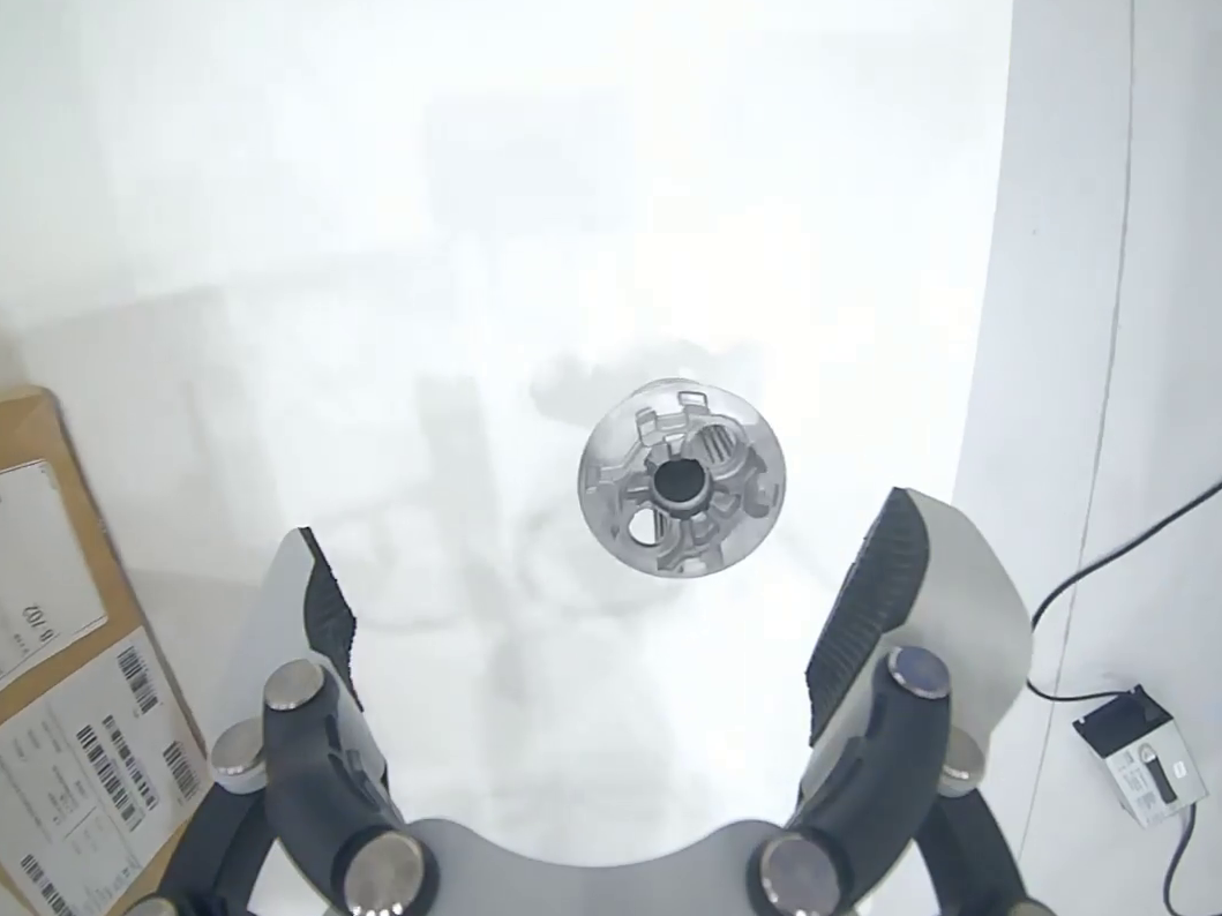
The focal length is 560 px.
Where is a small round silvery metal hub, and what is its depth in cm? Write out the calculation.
Pixel: (681, 493)
Opposite edges: (611, 552), (754, 409)
Size in pixels = sqrt((754 - 611)^2 + (552 - 409)^2) = 202 px
Physical size ≈ 5.5 cm
Distance from the camera = focal length * physical size / size in pixels = 560 * 5.5 / 202 = 15.2 cm
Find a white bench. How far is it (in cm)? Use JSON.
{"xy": [473, 210], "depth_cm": 18.5}
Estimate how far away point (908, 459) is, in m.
0.207
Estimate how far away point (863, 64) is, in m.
0.167
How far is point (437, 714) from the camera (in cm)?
25.6
